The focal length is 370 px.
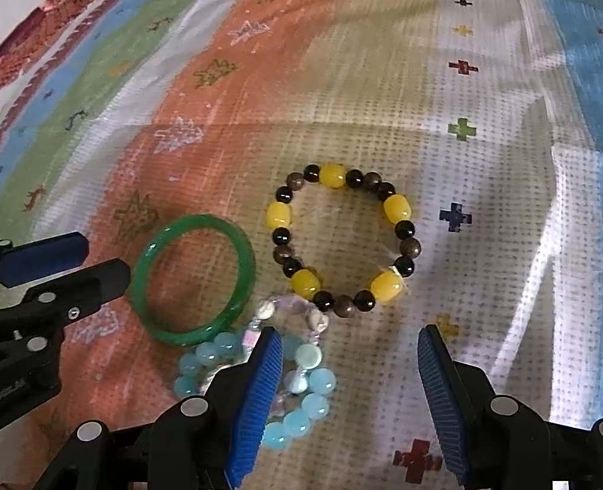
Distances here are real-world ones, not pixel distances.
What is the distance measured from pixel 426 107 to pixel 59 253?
21.7cm

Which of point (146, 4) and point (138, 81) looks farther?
point (146, 4)

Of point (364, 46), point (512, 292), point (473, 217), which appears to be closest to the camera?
point (512, 292)

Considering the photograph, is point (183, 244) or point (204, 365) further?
point (183, 244)

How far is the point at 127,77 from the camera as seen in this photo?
0.31 meters

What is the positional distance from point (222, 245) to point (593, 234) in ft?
0.64

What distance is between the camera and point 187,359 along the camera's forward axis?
6.62 inches

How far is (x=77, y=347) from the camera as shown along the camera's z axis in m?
0.19

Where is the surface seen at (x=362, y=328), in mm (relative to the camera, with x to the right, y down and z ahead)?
(26, 36, 157)

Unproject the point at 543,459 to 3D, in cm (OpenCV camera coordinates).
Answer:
(4.5, 4.3, 5.1)

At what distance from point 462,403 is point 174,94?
0.953 ft

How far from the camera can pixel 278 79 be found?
0.805ft

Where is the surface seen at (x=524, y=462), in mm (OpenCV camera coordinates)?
(41, 42, 52)

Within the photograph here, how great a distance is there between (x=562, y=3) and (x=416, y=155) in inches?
10.62

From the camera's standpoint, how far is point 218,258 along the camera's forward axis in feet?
0.64

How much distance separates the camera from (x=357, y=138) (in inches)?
7.93

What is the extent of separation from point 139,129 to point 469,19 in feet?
0.91

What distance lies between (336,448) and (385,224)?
0.349 feet

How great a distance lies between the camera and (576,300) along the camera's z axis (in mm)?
133

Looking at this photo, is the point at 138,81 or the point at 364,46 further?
the point at 138,81

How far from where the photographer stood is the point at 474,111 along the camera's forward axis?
0.19m

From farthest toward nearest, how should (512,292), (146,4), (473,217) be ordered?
(146,4), (473,217), (512,292)

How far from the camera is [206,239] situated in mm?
201
